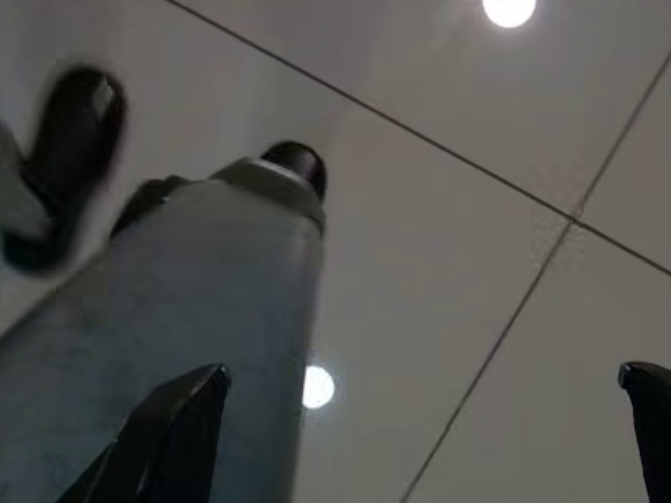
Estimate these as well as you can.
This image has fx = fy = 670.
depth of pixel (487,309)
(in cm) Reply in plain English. Maybe 63.7 cm.
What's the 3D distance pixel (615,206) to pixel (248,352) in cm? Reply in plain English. Just about 54.8 cm.
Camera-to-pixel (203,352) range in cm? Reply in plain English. Roughly 14.1 cm from the viewpoint.
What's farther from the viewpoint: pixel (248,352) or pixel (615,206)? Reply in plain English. Pixel (615,206) is the farther one.
